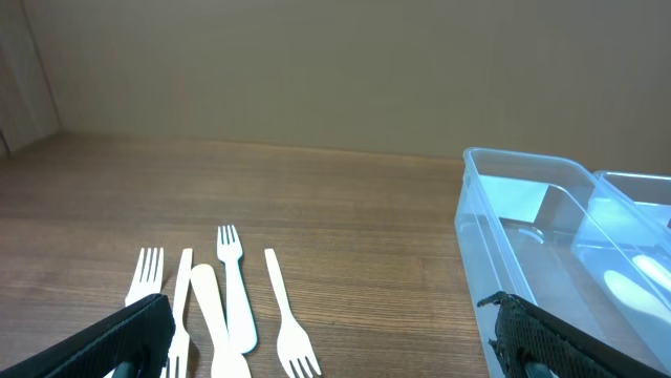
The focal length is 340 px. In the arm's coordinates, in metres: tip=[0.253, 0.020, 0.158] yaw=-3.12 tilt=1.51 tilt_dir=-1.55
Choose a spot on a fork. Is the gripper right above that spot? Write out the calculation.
Fork: pixel (295, 347)
Going straight down, the gripper lands: below the picture
Gap right in the picture ≈ -0.021 m
Gap up in the picture ≈ 0.107 m
Picture right, in the arm's axes = (cos(yaw), sin(yaw)) = (cos(-3.12), sin(-3.12)) = (-1.000, -0.022)
Picture up, in the arm's axes = (-sin(yaw), cos(yaw)) = (0.022, -1.000)
Move = gap right × picture right + gap up × picture up = -0.021 × (-1.000, -0.022) + 0.107 × (0.022, -1.000) = (0.023, -0.107) m
New position = tip + move = (0.253, 0.020) + (0.023, -0.107) = (0.276, -0.087) m
Length of the move = √(0.023² + (-0.107)²) = 0.109 m
Lined up (within 0.02 m)? 0.109 ≥ 0.02, so no
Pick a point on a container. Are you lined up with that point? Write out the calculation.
Container: pixel (553, 235)
Going straight down, the gripper lands: below the picture
Gap right in the picture ≈ 0.282 m
Gap up in the picture ≈ 0.272 m
Picture right, in the arm's axes = (cos(yaw), sin(yaw)) = (cos(-3.12), sin(-3.12)) = (-1.000, -0.022)
Picture up, in the arm's axes = (-sin(yaw), cos(yaw)) = (0.022, -1.000)
Move = gap right × picture right + gap up × picture up = 0.282 × (-1.000, -0.022) + 0.272 × (0.022, -1.000) = (-0.276, -0.278) m
New position = tip + move = (0.253, 0.020) + (-0.276, -0.278) = (-0.023, -0.258) m
Length of the move = √((-0.276)² + (-0.278)²) = 0.392 m
Lined up (within 0.02 m)? 0.392 ≥ 0.02, so no
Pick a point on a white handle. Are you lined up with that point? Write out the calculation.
White handle: pixel (238, 311)
Going straight down, the gripper lands: below the picture
Gap right in the picture ≈ -0.072 m
Gap up in the picture ≈ 0.138 m
Picture right, in the arm's axes = (cos(yaw), sin(yaw)) = (cos(-3.12), sin(-3.12)) = (-1.000, -0.022)
Picture up, in the arm's axes = (-sin(yaw), cos(yaw)) = (0.022, -1.000)
Move = gap right × picture right + gap up × picture up = -0.072 × (-1.000, -0.022) + 0.138 × (0.022, -1.000) = (0.075, -0.136) m
New position = tip + move = (0.253, 0.020) + (0.075, -0.136) = (0.328, -0.116) m
Length of the move = √(0.075² + (-0.136)²) = 0.155 m
Lined up (within 0.02 m)? 0.155 ≥ 0.02, so no
